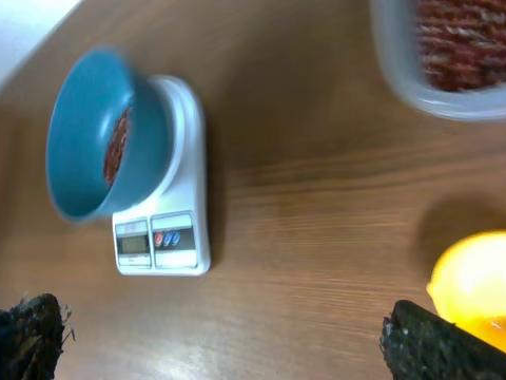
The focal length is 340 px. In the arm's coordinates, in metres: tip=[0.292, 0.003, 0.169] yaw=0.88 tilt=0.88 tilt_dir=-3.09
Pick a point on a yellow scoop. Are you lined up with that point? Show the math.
Yellow scoop: at (497, 288)
Where the gripper would land, going straight down: (394, 278)
Error right in the image ≈ 0.055 m
Error up in the image ≈ -0.002 m
Image right, in the arm's axes = (cos(yaw), sin(yaw)) = (cos(0.88), sin(0.88)) = (0.637, 0.771)
Image up, in the arm's axes = (-sin(yaw), cos(yaw)) = (-0.771, 0.637)
Move = error right · image right + error up · image up = 0.055 · (0.637, 0.771) + (-0.002) · (-0.771, 0.637) = (0.037, 0.041) m
New position = tip + move = (0.292, 0.003) + (0.037, 0.041) = (0.329, 0.044) m
Distance to move = √(0.037² + 0.041²) = 0.055 m
Lined up (within 0.02 m)? 0.055 ≥ 0.02, so no
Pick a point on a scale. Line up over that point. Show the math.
Scale: at (161, 242)
Where the gripper would land, going straight down: (394, 278)
Error right in the image ≈ -0.228 m
Error up in the image ≈ 0.026 m
Image right, in the arm's axes = (cos(yaw), sin(yaw)) = (cos(0.88), sin(0.88)) = (0.637, 0.771)
Image up, in the arm's axes = (-sin(yaw), cos(yaw)) = (-0.771, 0.637)
Move = error right · image right + error up · image up = -0.228 · (0.637, 0.771) + 0.026 · (-0.771, 0.637) = (-0.165, -0.159) m
New position = tip + move = (0.292, 0.003) + (-0.165, -0.159) = (0.127, -0.156) m
Distance to move = √((-0.165)² + (-0.159)²) = 0.229 m
Lined up already (within 0.02 m)? 0.229 ≥ 0.02, so no
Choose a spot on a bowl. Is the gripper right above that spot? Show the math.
Bowl: at (105, 88)
Where the gripper would land, going straight down: (394, 278)
Error right in the image ≈ -0.271 m
Error up in the image ≈ 0.195 m
Image right, in the arm's axes = (cos(yaw), sin(yaw)) = (cos(0.88), sin(0.88)) = (0.637, 0.771)
Image up, in the arm's axes = (-sin(yaw), cos(yaw)) = (-0.771, 0.637)
Move = error right · image right + error up · image up = -0.271 · (0.637, 0.771) + 0.195 · (-0.771, 0.637) = (-0.323, -0.085) m
New position = tip + move = (0.292, 0.003) + (-0.323, -0.085) = (-0.031, -0.082) m
Distance to move = √((-0.323)² + (-0.085)²) = 0.334 m
Lined up (within 0.02 m)? 0.334 ≥ 0.02, so no
